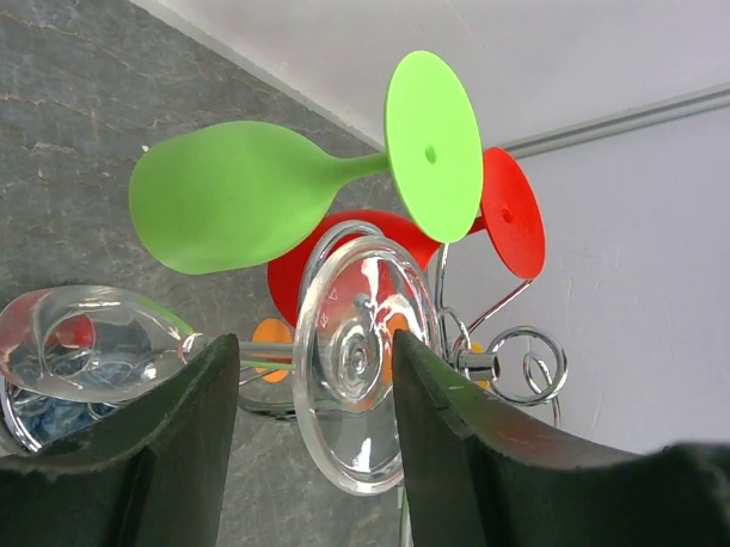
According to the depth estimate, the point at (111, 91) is 18.2 inches from the camera.
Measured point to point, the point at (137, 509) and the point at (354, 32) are 25.7 inches apart.
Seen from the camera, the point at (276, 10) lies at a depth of 22.7 inches.
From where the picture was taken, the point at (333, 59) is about 26.8 inches away.
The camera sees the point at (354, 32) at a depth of 24.8 inches.
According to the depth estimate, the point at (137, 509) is 2.4 inches from the camera.
